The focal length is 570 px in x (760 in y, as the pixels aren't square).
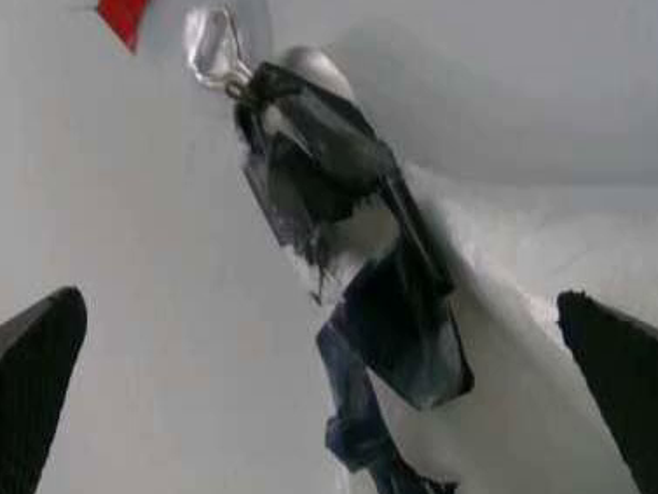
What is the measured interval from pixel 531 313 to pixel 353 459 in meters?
0.065

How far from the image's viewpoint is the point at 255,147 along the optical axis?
0.204m

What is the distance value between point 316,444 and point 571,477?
0.308 ft

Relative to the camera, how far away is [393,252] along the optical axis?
6.94 inches

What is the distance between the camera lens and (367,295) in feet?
0.590

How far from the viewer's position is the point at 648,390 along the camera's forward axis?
98 mm

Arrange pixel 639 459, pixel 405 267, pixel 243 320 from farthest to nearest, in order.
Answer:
1. pixel 243 320
2. pixel 405 267
3. pixel 639 459

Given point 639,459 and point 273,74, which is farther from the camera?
point 273,74

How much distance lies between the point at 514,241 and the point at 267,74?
0.090 meters

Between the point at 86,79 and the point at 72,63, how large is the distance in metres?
0.010

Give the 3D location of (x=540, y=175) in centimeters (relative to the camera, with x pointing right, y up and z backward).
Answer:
(6.2, 1.6, -18.0)

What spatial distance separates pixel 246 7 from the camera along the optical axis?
21.4 cm

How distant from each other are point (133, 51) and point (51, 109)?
5.9 centimetres

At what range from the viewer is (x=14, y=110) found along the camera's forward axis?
277 millimetres

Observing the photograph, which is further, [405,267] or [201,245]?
[201,245]

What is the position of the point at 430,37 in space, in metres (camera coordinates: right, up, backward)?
(0.031, 0.050, -0.189)

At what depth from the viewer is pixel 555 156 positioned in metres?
0.178

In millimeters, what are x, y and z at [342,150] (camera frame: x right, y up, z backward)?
(3, 22, -179)

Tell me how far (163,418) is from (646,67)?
215 millimetres

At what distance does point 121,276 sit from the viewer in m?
0.261

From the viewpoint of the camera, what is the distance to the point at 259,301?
230 mm

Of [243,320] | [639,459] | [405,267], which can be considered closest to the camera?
[639,459]

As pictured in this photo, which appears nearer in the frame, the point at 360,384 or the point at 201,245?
the point at 360,384
